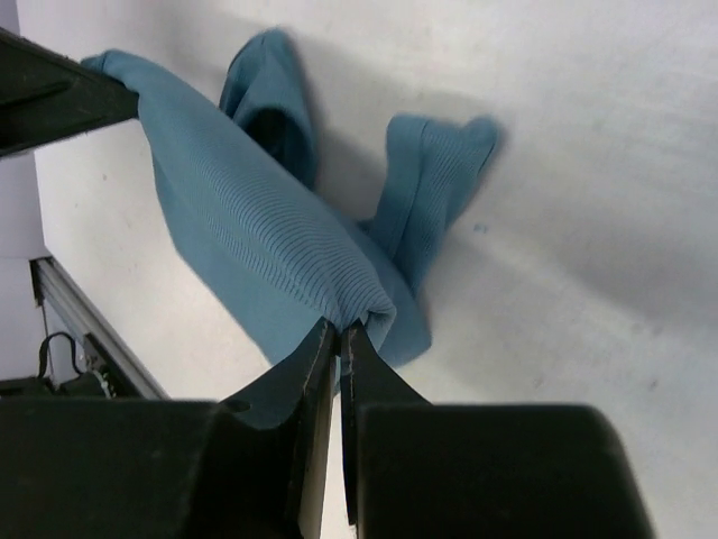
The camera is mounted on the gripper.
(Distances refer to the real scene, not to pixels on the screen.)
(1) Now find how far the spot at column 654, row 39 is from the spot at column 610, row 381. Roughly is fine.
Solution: ~13 centimeters
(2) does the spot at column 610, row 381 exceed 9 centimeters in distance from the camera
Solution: yep
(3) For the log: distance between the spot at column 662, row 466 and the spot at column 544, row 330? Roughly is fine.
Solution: ~7 centimeters
